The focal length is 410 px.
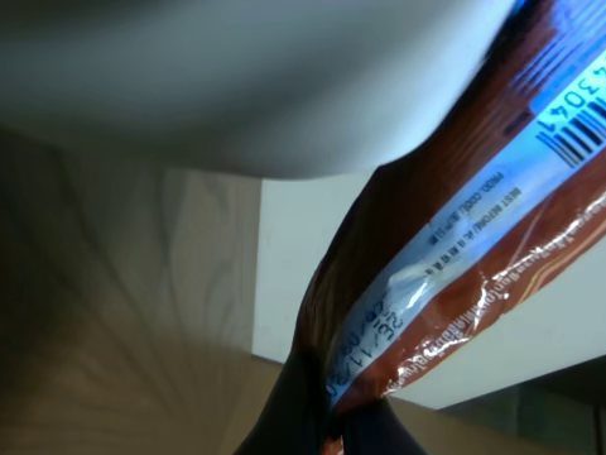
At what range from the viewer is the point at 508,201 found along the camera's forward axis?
0.059m

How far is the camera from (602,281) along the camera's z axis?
24.3 cm

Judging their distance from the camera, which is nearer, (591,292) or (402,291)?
(402,291)

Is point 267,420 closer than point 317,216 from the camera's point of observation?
Yes

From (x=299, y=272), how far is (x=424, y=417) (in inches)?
16.83

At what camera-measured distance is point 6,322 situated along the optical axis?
0.084 m

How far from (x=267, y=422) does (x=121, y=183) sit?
76 mm

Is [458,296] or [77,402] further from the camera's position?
[77,402]

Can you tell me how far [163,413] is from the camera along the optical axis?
0.235 m

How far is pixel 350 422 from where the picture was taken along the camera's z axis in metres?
0.064

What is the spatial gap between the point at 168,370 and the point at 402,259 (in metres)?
0.189

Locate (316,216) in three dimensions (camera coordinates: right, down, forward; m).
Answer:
(0.010, -0.008, 0.288)

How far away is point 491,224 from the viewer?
0.060 meters

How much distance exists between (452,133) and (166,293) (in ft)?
0.471

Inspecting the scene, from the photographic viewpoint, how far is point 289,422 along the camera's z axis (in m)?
0.061

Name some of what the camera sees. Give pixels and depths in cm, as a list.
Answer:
- wrapper [511, 201]: 5.9 cm

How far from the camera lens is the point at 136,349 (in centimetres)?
16.2

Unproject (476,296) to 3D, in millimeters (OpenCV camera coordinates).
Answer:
(27, 11, 63)
